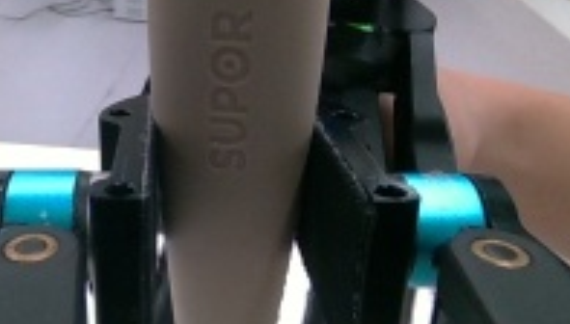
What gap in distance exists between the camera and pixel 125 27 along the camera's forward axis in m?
2.988

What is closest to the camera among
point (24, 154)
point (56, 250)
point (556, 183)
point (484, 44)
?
point (56, 250)

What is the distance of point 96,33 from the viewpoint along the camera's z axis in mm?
2875

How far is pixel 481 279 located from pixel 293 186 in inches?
1.29

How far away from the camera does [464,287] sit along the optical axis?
7.2 cm

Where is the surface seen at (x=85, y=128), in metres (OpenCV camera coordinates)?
(-0.673, -0.110, 2.041)

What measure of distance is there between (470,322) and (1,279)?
0.159 feet

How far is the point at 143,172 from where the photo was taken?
8.1 centimetres

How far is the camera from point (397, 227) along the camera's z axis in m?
0.080

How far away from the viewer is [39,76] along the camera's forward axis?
2.373m

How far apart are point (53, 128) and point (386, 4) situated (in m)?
2.001

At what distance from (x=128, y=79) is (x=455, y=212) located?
2448 mm

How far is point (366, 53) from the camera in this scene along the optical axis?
18.5cm

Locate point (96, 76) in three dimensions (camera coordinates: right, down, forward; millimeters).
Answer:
(-752, -340, 2417)

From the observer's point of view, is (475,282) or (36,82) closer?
(475,282)

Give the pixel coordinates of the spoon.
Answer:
[238, 62]

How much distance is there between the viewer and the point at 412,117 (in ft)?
0.598

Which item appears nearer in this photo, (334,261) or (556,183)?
(334,261)
